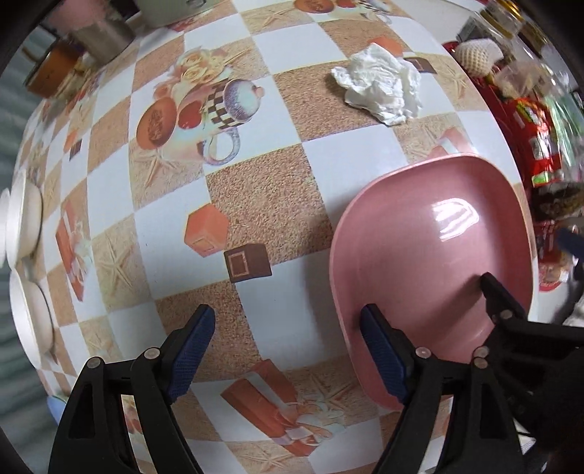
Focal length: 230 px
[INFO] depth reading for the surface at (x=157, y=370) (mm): 61
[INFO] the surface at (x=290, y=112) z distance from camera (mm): 129
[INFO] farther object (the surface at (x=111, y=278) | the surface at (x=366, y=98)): surface at (x=111, y=278)
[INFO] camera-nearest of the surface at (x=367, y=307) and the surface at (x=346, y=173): surface at (x=367, y=307)
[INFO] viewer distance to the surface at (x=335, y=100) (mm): 125
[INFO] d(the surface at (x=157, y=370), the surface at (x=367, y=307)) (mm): 94
